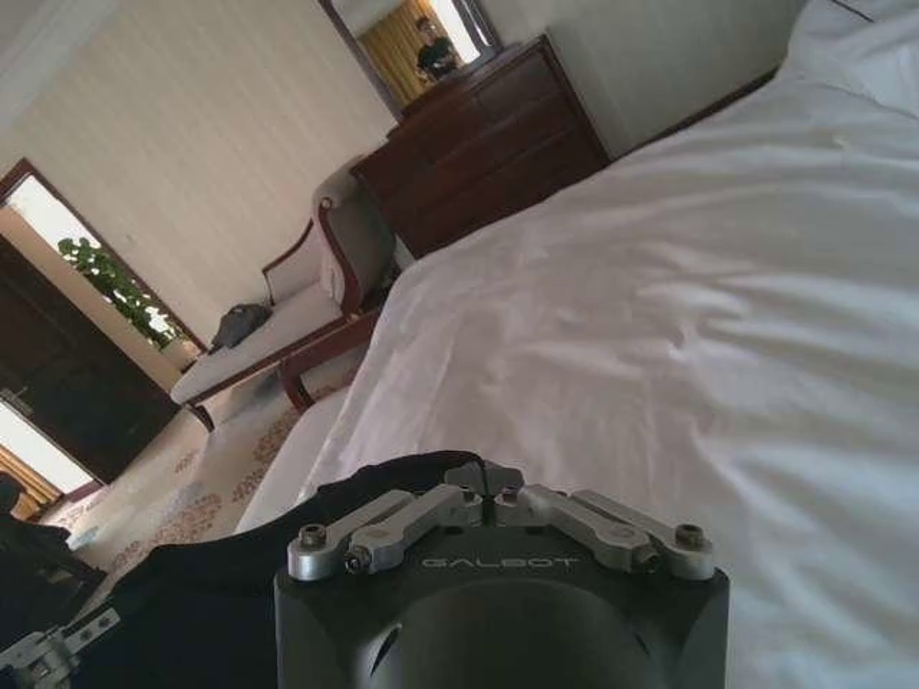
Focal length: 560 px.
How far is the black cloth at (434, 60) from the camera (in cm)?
293.2
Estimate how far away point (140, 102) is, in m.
3.349
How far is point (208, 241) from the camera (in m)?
3.793
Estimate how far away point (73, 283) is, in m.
4.394
